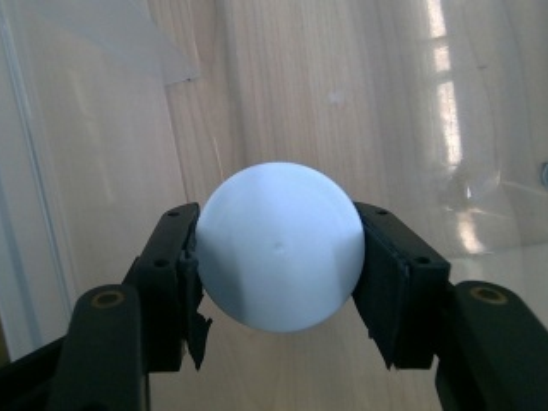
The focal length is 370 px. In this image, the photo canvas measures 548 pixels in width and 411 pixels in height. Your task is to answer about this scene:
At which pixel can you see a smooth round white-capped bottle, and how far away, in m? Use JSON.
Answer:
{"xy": [274, 257], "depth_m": 0.078}

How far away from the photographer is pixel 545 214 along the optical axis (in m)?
0.16

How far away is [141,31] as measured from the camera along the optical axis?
150 millimetres

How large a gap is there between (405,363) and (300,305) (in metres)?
0.02

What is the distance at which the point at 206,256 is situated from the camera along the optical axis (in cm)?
8.0

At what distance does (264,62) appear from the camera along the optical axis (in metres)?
0.15

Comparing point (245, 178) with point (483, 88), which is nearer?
point (245, 178)

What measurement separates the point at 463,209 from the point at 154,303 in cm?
13.4

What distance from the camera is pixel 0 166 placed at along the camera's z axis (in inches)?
6.23

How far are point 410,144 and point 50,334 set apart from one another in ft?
0.60

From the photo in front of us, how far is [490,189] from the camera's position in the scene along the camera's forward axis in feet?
0.51

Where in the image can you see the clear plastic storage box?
(446,110)

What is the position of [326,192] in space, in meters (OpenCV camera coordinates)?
(0.011, -0.003, 0.080)

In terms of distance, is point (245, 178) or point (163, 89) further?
point (163, 89)

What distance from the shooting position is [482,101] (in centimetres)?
15.2

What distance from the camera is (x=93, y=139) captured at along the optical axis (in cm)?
15.6

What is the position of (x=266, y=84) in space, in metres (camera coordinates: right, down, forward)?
(-0.004, -0.049, 0.152)

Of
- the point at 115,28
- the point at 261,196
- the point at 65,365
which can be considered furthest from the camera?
the point at 115,28

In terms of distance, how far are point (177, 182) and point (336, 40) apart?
0.285ft
